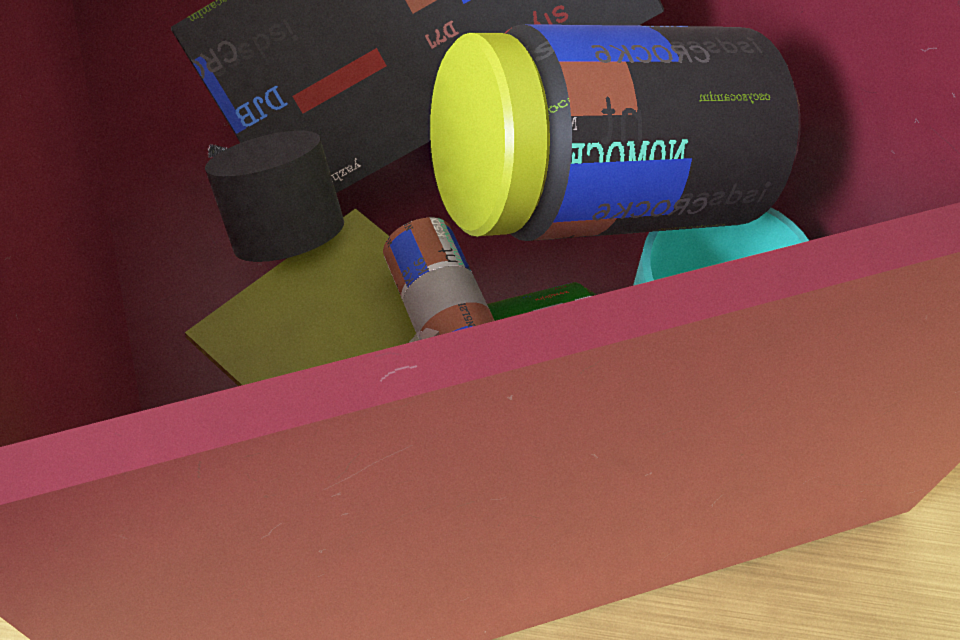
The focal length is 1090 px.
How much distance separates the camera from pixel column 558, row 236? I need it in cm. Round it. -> 36 cm
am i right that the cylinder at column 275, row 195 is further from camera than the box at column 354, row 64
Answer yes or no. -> No
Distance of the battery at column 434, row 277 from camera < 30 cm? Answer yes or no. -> No
